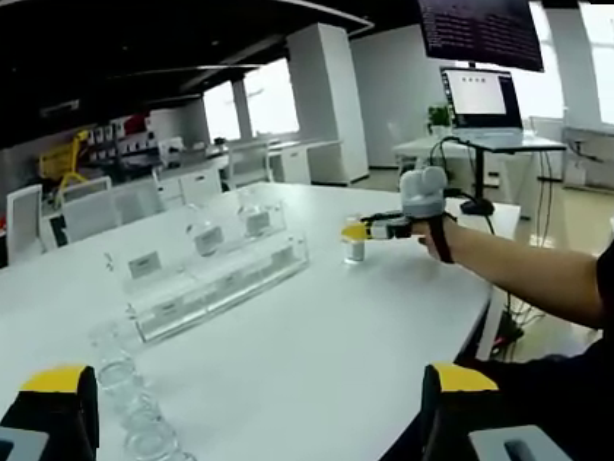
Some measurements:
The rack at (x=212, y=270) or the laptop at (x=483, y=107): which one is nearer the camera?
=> rack
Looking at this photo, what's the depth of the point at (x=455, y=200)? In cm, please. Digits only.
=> 86.3
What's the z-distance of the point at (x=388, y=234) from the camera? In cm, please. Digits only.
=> 49.1
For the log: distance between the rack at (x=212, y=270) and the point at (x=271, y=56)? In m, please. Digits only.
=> 5.804
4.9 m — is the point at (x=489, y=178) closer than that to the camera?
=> Yes.
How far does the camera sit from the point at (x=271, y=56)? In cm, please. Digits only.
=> 518.9
